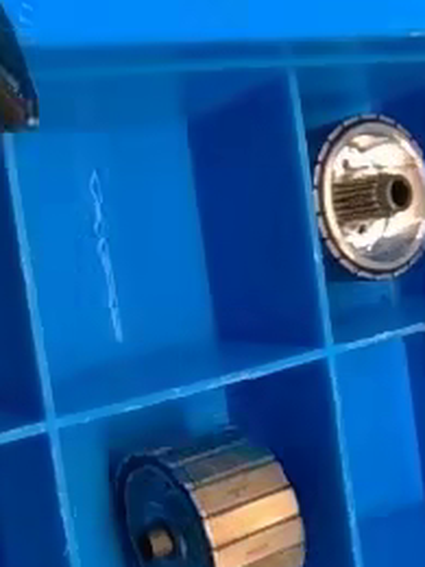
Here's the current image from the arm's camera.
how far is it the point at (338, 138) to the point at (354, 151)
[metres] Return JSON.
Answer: {"estimate_m": 0.004}
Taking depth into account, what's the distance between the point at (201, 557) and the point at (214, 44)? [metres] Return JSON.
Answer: {"estimate_m": 0.086}
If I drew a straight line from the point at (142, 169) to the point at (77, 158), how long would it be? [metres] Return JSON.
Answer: {"estimate_m": 0.014}
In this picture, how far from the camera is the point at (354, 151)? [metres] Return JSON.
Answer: {"estimate_m": 0.172}
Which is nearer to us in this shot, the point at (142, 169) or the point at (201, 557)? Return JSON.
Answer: {"estimate": "point at (201, 557)"}
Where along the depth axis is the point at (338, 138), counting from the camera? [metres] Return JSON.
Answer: {"estimate_m": 0.170}
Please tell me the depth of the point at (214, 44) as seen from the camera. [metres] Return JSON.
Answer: {"estimate_m": 0.124}
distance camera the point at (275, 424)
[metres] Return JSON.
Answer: {"estimate_m": 0.169}
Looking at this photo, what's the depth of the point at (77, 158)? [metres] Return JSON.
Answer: {"estimate_m": 0.164}
